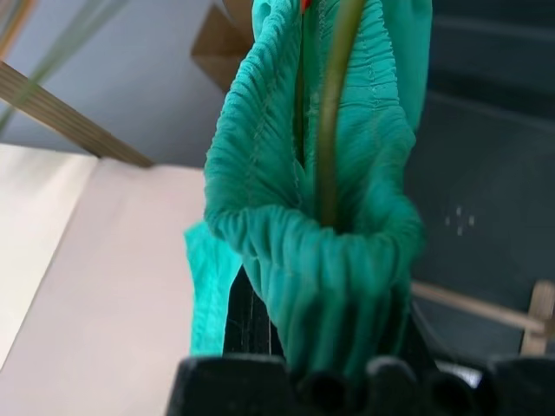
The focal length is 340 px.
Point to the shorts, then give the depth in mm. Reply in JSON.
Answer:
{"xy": [303, 261], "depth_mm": 68}

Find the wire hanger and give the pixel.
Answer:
[334, 113]

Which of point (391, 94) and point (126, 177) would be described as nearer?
point (391, 94)

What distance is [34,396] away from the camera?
15.41 inches

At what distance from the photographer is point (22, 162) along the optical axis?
0.594 metres

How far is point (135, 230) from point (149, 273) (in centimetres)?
6.8

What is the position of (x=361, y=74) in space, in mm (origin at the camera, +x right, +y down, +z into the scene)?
(25, -38, 97)

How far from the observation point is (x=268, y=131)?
0.087 metres

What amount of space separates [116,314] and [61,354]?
0.287 ft

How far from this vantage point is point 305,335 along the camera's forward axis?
0.067 meters

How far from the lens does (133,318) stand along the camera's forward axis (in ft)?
1.258

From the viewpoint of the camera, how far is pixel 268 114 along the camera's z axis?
0.089 m

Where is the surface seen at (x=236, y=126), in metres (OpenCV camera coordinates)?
(-0.009, -0.019, 0.081)

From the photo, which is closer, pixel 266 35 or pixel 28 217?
pixel 266 35

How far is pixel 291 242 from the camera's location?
69 mm

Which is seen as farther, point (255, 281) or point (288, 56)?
point (288, 56)

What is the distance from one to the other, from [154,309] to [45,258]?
22.4 centimetres

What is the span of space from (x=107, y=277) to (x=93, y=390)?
0.414 ft

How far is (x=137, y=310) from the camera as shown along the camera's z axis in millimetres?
386
